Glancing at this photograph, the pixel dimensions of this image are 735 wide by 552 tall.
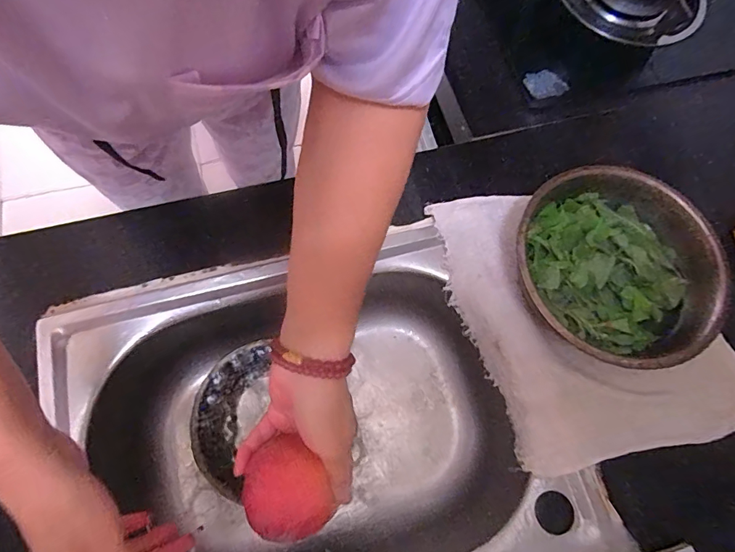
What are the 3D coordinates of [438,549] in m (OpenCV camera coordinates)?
(0.086, 0.333, 0.532)

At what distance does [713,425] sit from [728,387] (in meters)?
0.051

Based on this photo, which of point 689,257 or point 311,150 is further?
point 689,257

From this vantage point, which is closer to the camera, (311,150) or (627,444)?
(311,150)

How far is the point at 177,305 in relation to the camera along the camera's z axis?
47.3cm

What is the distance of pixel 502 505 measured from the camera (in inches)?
21.06

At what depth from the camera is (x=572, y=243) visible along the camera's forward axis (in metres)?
0.511

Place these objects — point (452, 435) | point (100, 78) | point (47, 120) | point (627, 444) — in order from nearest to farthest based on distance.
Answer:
point (100, 78), point (47, 120), point (627, 444), point (452, 435)

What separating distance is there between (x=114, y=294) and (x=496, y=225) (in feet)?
1.492

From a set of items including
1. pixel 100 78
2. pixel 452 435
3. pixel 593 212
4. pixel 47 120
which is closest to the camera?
pixel 100 78

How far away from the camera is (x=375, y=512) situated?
0.563 meters

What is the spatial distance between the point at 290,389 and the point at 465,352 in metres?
0.346

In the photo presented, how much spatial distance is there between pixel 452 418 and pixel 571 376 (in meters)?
0.176

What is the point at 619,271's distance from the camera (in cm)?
51.0

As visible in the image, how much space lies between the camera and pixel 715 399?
1.638ft

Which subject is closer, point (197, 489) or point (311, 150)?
point (311, 150)

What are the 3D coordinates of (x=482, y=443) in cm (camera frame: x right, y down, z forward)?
(14.9, 21.8, 57.3)

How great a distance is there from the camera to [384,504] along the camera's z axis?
1.862 feet

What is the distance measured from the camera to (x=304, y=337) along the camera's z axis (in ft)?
1.068

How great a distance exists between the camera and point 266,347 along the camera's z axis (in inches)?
20.69

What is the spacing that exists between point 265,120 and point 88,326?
363 millimetres

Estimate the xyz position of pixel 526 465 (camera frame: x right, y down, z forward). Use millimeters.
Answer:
(167, 200, 466)

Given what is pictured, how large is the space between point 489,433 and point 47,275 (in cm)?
56.7
